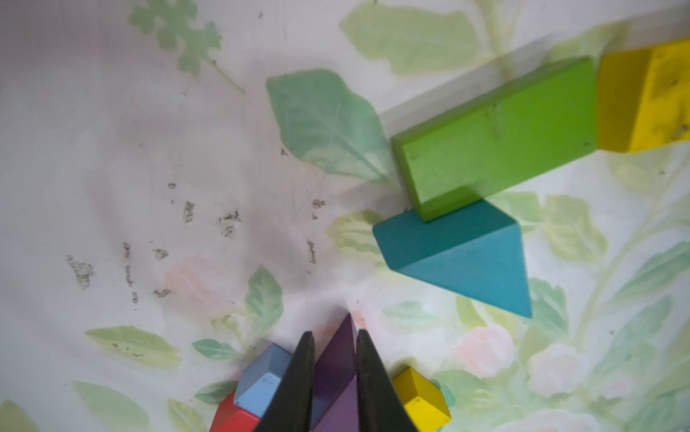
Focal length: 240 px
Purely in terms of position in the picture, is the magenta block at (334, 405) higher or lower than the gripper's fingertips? lower
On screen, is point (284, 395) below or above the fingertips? below
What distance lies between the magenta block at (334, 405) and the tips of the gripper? 1.8 cm
